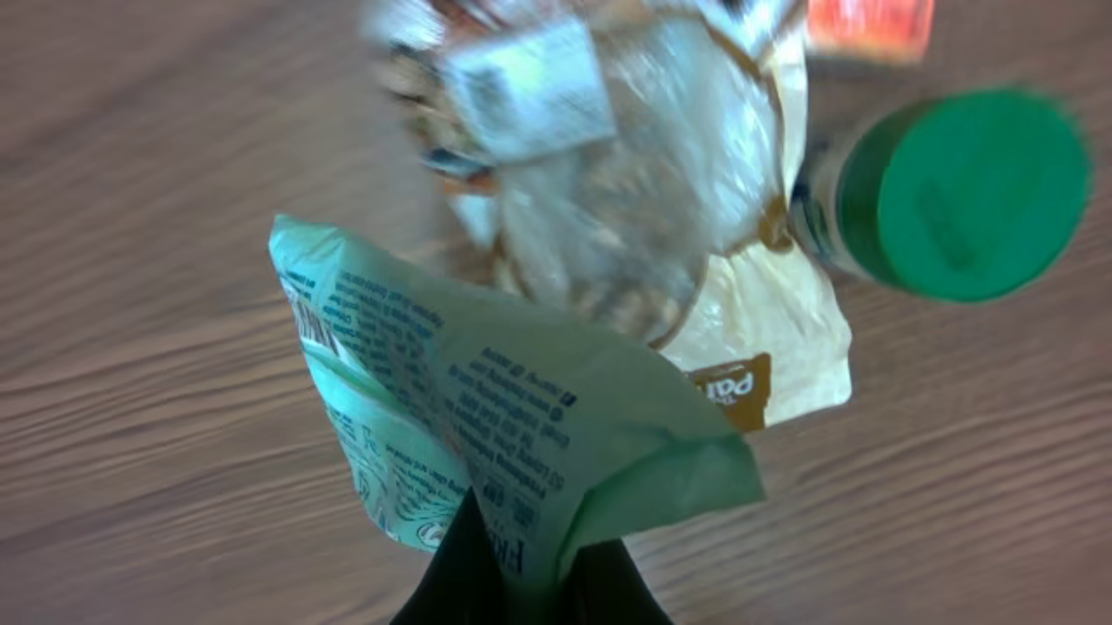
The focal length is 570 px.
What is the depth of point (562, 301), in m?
0.25
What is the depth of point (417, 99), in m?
0.21
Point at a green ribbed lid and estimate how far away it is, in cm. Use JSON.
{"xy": [966, 174], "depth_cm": 16.7}
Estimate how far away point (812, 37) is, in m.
0.20
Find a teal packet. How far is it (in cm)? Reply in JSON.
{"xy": [492, 398], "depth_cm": 7.8}
